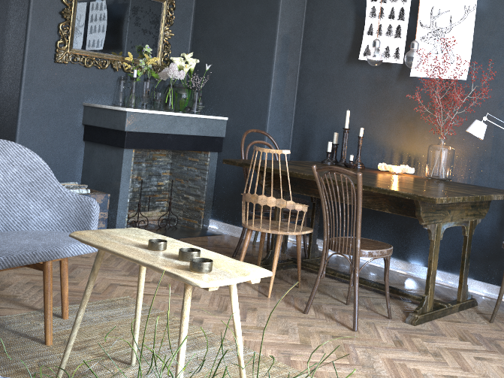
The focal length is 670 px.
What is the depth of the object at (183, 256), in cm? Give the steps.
Endpoints: (149, 238), (211, 270)
Real size ≈ 23.1 cm
Size in the image = √((211 − 149)² + (270 − 238)²) = 70 px
Distance from the camera = focal length × real size ÷ size in the image = 670 × 23.1 ÷ 70 = 221.1 cm
